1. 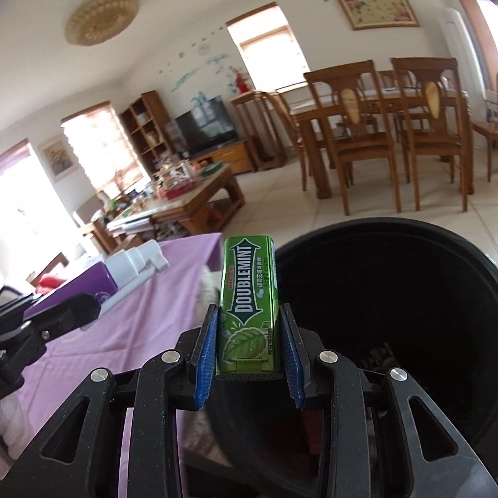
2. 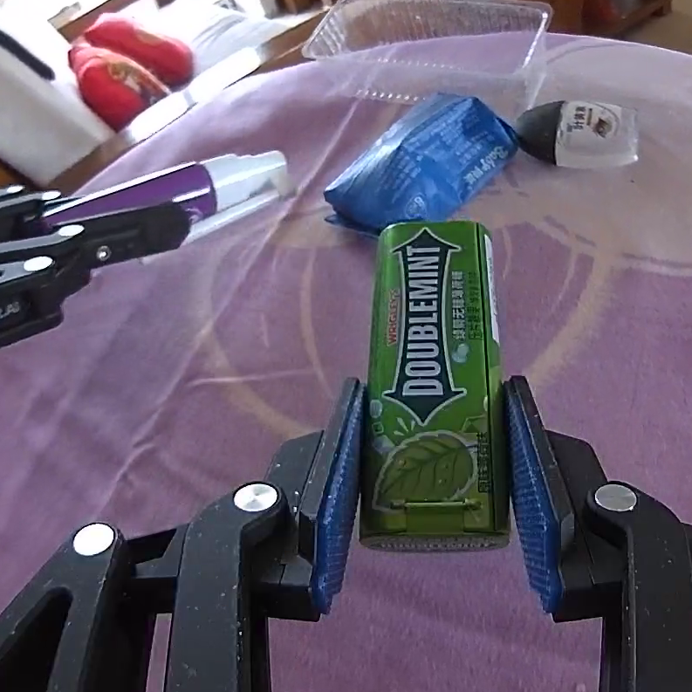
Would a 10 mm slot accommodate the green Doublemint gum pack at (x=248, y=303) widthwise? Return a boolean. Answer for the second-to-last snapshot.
False
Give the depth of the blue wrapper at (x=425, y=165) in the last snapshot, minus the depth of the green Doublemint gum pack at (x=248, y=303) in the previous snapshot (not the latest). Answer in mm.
86 mm.
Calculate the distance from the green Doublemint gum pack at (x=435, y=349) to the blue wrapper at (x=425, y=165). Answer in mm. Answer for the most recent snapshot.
100 mm.
